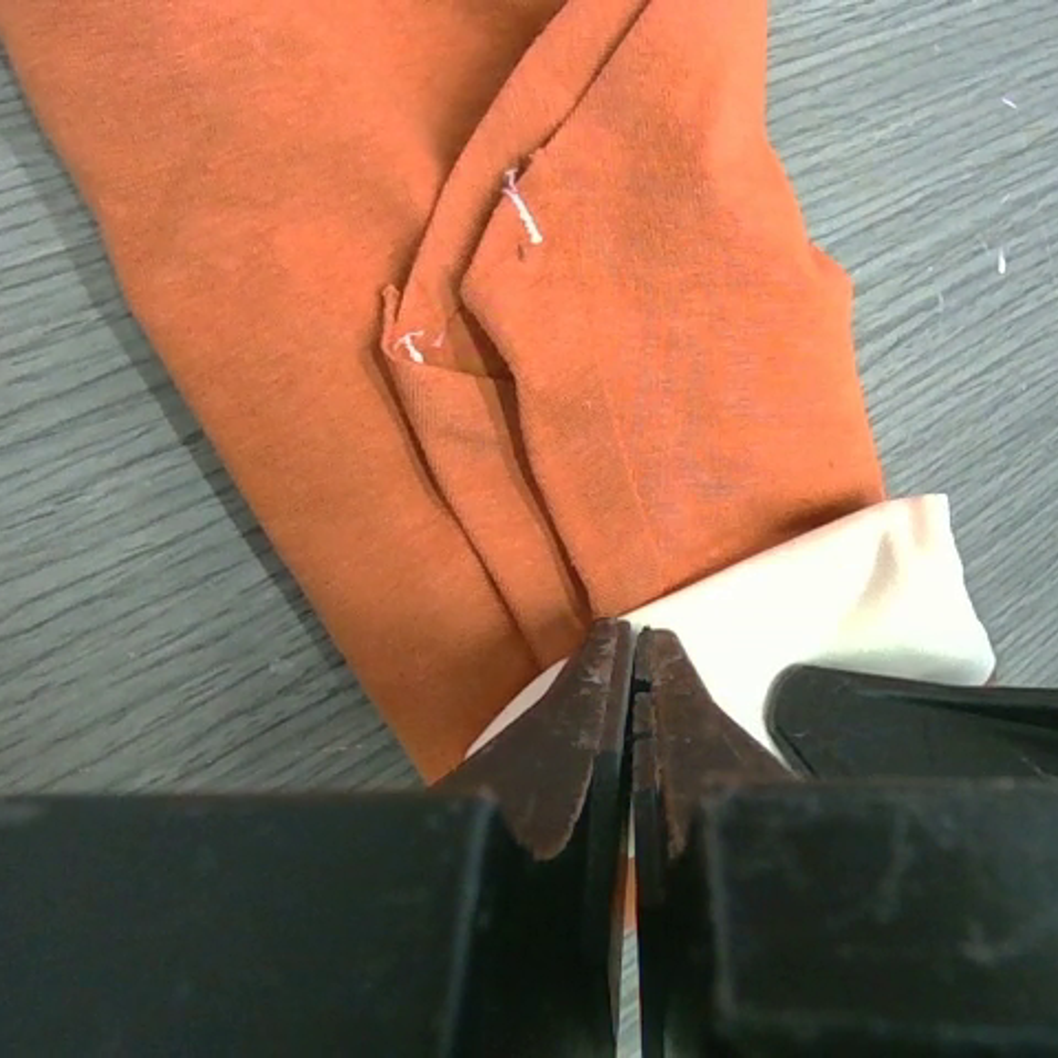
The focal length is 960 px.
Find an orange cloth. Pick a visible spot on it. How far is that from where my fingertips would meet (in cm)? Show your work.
Where the fingertips would meet: pixel (627, 649), depth ≈ 14.9 cm
Orange cloth: pixel (483, 292), depth ≈ 13.6 cm
Forward = object depth - fingertip depth = 13.6 - 14.9 = -1.3 cm
Right of the fingertips ≈ -2.0 cm
Down from the fingertips ≈ -5.2 cm
Distance = √(forward² + right² + down²) = √((-1.3)² + (-2.0)² + (-5.2)²) = 5.7 cm
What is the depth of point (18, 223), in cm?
11.8
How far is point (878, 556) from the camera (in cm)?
15.4
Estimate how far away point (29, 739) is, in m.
0.122
